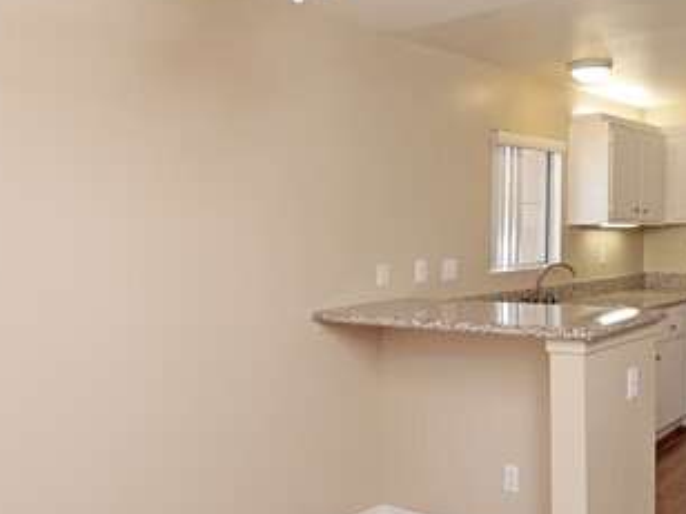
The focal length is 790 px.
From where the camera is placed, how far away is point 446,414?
3500mm

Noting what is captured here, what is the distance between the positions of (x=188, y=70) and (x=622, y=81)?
300 cm

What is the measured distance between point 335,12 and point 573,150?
232cm

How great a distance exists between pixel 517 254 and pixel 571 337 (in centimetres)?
233

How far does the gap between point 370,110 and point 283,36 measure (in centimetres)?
56

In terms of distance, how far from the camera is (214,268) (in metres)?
3.15

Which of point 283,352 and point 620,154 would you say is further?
point 620,154

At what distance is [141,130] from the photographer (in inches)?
116

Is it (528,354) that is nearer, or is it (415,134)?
(528,354)

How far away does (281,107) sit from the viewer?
3377mm

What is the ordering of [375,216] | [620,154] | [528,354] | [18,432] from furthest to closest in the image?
1. [620,154]
2. [375,216]
3. [528,354]
4. [18,432]

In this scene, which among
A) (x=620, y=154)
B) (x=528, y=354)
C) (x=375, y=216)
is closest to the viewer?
(x=528, y=354)

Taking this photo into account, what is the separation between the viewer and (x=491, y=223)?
4454mm

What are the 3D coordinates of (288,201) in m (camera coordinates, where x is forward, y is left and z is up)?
(3.40, 0.21, 0.23)

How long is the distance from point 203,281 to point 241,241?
0.23m

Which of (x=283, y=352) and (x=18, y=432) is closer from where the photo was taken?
(x=18, y=432)

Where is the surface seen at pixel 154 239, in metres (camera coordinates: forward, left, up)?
(2.98, 0.66, 0.06)

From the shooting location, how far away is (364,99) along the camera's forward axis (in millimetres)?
3705

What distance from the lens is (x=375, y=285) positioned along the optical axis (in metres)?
3.75

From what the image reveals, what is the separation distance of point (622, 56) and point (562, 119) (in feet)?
3.03

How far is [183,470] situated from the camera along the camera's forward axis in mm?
3041

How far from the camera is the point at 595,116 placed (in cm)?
501

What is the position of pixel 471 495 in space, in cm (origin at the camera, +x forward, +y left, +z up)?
(340, -57, -106)
